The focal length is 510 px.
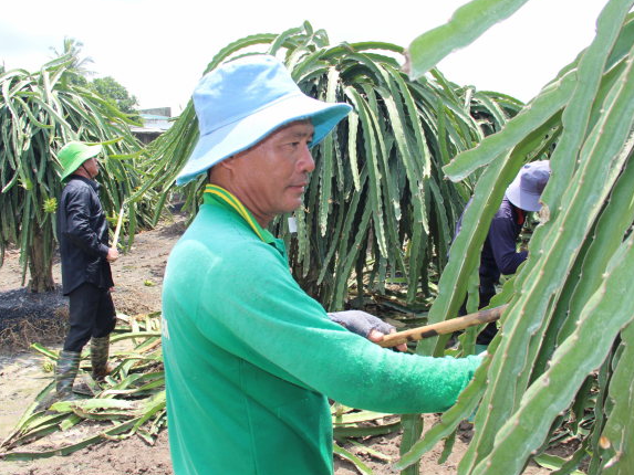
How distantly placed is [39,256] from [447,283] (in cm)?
619

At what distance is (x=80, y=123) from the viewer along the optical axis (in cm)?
617

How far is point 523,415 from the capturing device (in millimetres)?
723

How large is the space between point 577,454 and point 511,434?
2.21 ft

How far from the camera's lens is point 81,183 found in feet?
13.7

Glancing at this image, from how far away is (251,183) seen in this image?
1.37 metres

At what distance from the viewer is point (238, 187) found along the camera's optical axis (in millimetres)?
1369

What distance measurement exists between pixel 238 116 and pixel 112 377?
12.9 ft

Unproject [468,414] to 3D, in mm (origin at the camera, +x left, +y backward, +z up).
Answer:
(-326, -1079, -382)

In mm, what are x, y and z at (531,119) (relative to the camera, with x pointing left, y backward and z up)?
(-413, -969, 227)

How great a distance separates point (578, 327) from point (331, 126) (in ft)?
3.98

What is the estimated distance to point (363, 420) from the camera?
343 centimetres

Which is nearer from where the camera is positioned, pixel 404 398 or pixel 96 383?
pixel 404 398

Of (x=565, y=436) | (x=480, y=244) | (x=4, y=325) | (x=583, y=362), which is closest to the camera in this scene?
(x=583, y=362)

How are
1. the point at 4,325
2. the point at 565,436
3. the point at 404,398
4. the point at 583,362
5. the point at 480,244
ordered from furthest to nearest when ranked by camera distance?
the point at 4,325 > the point at 565,436 > the point at 480,244 > the point at 404,398 > the point at 583,362

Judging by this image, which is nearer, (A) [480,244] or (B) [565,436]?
(A) [480,244]

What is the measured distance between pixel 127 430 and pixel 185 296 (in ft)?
9.73

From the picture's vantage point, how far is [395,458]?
10.1ft

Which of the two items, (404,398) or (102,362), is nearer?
(404,398)

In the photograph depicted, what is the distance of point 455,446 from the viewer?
3155 mm

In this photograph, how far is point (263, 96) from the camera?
1349 mm

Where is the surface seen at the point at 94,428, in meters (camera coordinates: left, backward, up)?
(1.63, -3.71, -1.40)

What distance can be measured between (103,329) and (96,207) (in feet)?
3.49
